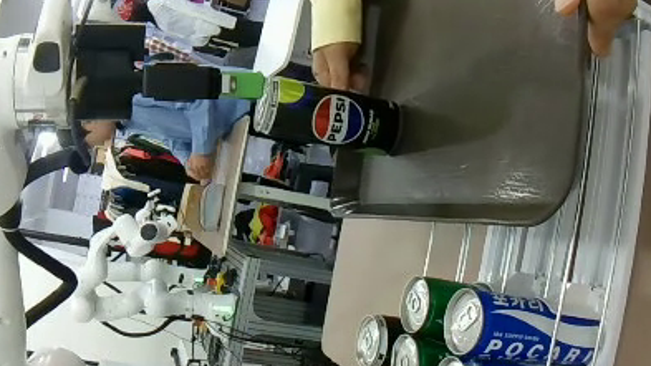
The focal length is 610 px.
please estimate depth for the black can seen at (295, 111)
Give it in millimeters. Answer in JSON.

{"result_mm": 542}

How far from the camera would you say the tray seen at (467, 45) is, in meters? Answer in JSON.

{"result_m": 0.499}

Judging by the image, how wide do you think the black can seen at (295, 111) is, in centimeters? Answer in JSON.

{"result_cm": 5.2}

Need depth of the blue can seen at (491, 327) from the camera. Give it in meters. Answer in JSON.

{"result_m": 0.433}

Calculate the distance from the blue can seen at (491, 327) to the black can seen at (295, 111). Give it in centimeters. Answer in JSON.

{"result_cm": 25.8}

